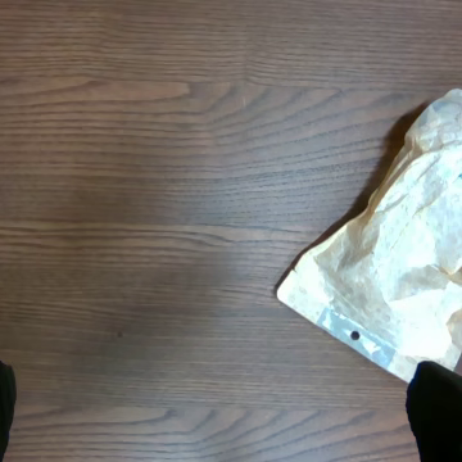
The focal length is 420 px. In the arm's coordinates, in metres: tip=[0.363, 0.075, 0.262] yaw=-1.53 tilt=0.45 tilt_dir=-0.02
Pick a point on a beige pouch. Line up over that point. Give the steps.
Beige pouch: at (380, 284)
Spot straight below the gripper: (196, 268)
Gap right in the image ≈ 0.146 m
Gap up in the image ≈ -0.008 m
Image right, in the arm's axes = (cos(yaw), sin(yaw)) = (cos(-1.53), sin(-1.53)) = (0.041, -0.999)
Image up, in the arm's axes = (-sin(yaw), cos(yaw)) = (0.999, 0.041)
Move = gap right × image right + gap up × image up = 0.146 × (0.041, -0.999) + (-0.008) × (0.999, 0.041) = (-0.002, -0.146) m
New position = tip + move = (0.363, 0.075) + (-0.002, -0.146) = (0.361, -0.071) m
Length of the move = √((-0.002)² + (-0.146)²) = 0.146 m
Already lined up (within 0.02 m)? 0.146 ≥ 0.02, so no
